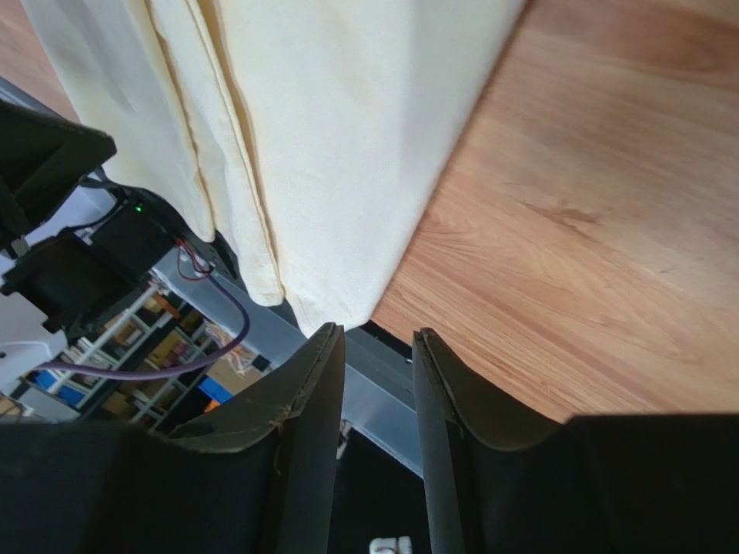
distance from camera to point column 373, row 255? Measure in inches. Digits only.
10.4

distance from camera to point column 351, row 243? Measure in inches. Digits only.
10.8

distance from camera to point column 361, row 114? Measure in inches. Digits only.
7.1

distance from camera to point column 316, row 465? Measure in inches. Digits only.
3.7

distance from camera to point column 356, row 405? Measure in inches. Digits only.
27.0

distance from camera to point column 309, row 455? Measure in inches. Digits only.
3.3

